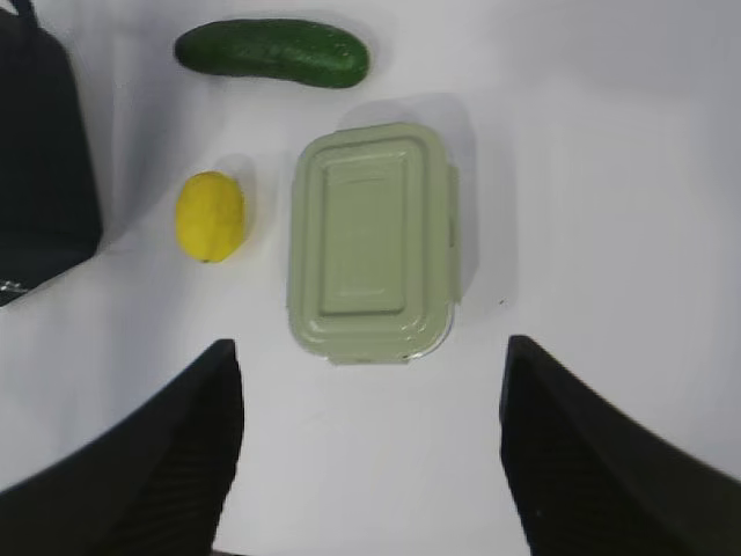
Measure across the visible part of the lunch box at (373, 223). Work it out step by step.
True size: about 14.6 cm
Endpoints: (373, 125), (373, 364)
Apparent size = 364 - 125 = 239 px
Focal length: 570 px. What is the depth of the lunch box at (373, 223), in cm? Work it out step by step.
Depth = focal length * true size / apparent size = 570 * 14.6 / 239 = 34.8 cm
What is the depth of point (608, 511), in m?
0.071
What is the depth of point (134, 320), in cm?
44.6
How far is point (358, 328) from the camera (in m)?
0.328
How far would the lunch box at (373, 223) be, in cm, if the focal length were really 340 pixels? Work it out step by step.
Depth = focal length * true size / apparent size = 340 * 14.6 / 239 = 20.8 cm
